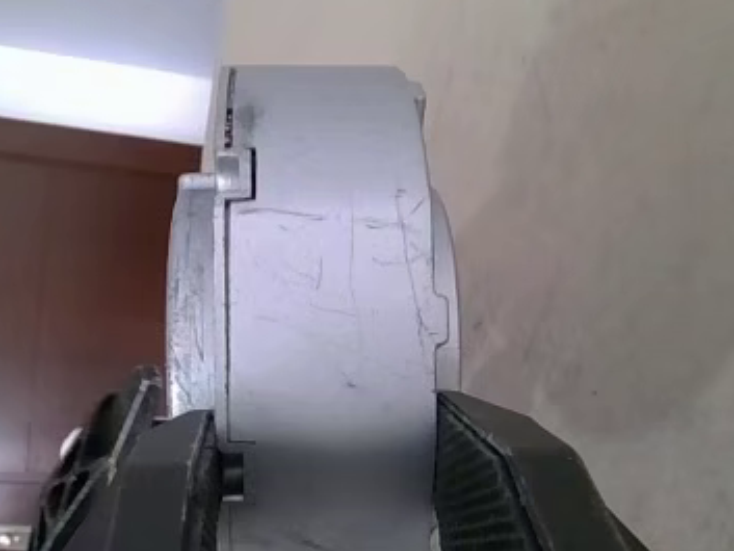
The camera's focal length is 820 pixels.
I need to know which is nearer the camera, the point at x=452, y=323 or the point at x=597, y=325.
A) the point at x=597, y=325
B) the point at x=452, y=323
B) the point at x=452, y=323
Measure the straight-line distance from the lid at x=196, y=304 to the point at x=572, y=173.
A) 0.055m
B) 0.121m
B) 0.121m
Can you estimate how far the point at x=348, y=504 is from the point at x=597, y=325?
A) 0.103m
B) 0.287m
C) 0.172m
A) 0.103m
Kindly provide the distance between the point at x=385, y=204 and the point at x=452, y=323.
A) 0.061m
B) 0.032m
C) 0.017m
C) 0.017m
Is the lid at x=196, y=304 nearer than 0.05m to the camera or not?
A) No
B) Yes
A) No
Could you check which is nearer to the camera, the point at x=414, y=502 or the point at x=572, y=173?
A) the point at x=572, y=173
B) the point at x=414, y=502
B) the point at x=414, y=502
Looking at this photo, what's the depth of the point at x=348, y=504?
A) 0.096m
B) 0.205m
A) 0.096m
